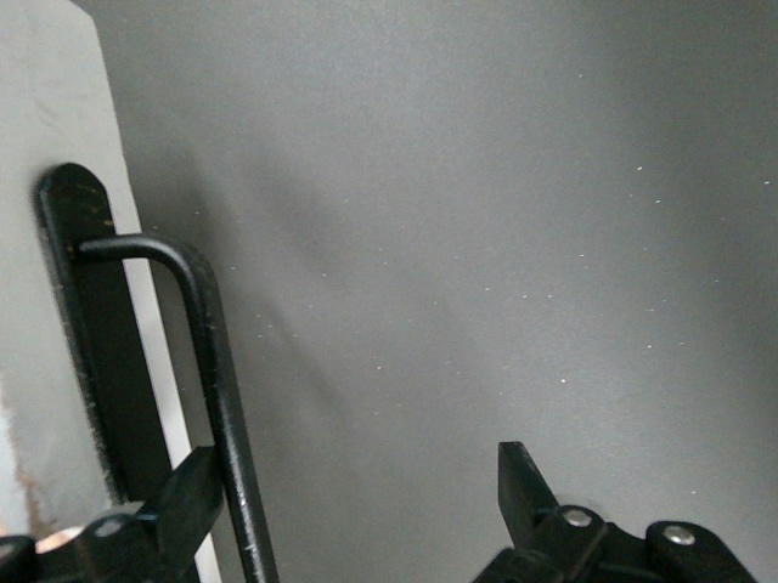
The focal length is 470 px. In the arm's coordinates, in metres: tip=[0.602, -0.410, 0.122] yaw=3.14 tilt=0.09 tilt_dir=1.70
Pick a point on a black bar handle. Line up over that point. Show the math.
Black bar handle: pixel (187, 264)
Spot straight below the gripper: (373, 359)
Offset right in the picture ≈ -0.047 m
Offset up in the picture ≈ 0.077 m
Picture right, in the arm's axes = (cos(yaw), sin(yaw)) = (cos(3.14), sin(3.14)) = (-1.000, 0.002)
Picture up, in the arm's axes = (-sin(yaw), cos(yaw)) = (-0.002, -1.000)
Move = offset right * picture right + offset up * picture up = -0.047 * (-1.000, 0.002) + 0.077 * (-0.002, -1.000) = (0.047, -0.077) m
New position = tip + move = (0.602, -0.410) + (0.047, -0.077) = (0.649, -0.487) m
Distance to move = sqrt(0.047^2 + (-0.077)^2) = 0.090 m
Lined up before moving (within 0.02 m)? 0.090 >= 0.02, so no
